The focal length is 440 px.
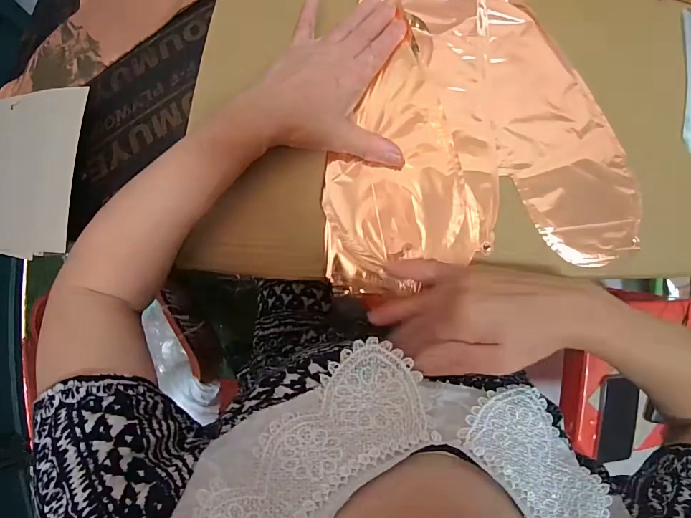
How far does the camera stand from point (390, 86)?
363 mm

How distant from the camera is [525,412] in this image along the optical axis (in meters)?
0.273

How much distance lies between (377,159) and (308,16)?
0.503ft

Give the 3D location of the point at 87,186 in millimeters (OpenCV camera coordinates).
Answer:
(-268, -65, 394)

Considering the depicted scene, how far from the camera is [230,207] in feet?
1.227

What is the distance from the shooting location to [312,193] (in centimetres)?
35.8

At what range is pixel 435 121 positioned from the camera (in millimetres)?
357

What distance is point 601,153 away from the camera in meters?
0.337

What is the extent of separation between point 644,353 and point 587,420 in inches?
19.31

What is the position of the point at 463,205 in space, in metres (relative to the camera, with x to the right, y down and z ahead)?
(0.096, -0.042, 0.346)

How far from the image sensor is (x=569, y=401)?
0.677m

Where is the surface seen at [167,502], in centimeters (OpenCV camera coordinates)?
(-9.1, 12.5, 18.5)

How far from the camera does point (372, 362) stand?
0.282m

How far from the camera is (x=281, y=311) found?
56.8 cm

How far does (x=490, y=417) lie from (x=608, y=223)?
7.92 inches

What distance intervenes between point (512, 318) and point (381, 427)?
10.6cm

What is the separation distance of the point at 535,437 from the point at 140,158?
16.20 inches

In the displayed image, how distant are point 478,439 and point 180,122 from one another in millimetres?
363
